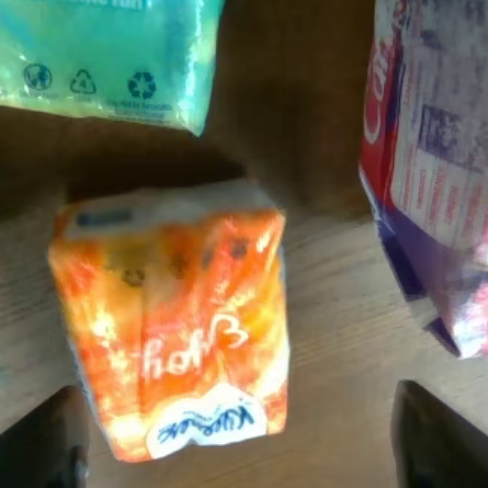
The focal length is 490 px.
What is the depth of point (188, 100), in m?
0.089
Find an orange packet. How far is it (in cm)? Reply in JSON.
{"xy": [166, 256], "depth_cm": 10.5}
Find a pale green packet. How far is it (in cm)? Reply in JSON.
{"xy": [71, 40], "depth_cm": 8.0}
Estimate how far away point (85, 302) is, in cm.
10.7
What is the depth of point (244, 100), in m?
0.121
